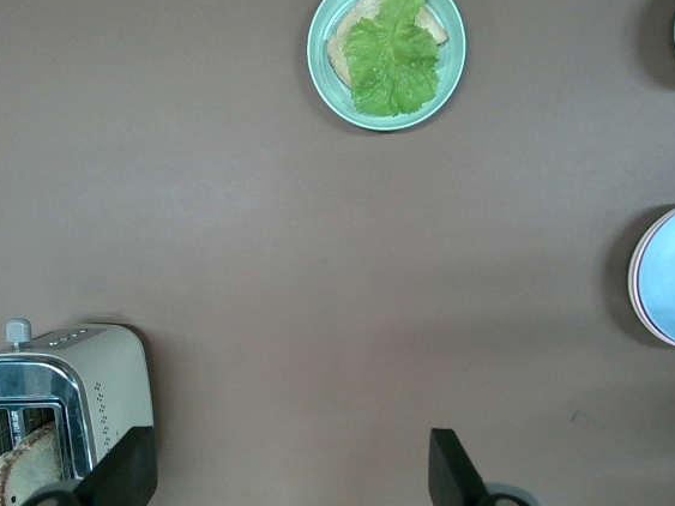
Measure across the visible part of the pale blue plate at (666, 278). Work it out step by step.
Physical size ≈ 15.7 cm
Edges: (665, 216), (665, 339)
Size in the image = 339 − 216 = 123 px
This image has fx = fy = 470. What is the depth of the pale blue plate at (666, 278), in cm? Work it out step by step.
Distance from the camera = focal length × physical size / size in the image = 470 × 15.7 / 123 = 60.0 cm
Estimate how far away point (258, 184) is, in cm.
62.4
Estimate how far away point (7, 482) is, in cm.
46.7
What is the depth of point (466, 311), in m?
0.635
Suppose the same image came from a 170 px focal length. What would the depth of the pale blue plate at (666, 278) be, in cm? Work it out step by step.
Distance from the camera = focal length × physical size / size in the image = 170 × 15.7 / 123 = 21.7 cm
